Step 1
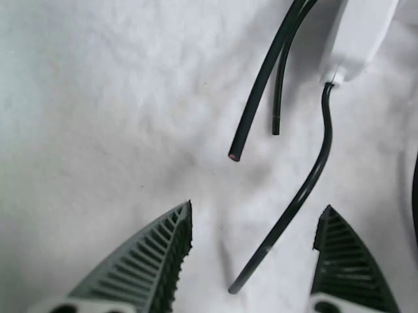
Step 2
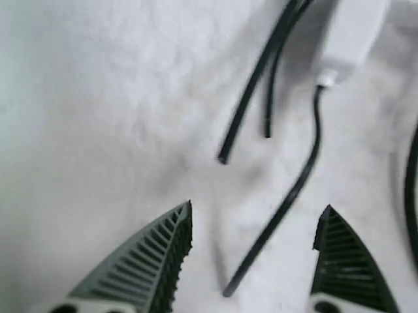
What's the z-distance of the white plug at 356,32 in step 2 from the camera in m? 0.119 m
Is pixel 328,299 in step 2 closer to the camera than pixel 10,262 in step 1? yep
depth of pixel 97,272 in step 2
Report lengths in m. 0.083 m
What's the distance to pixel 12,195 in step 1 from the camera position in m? 0.165 m
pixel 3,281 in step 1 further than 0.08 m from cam yep
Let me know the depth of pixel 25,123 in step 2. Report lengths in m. 0.164 m
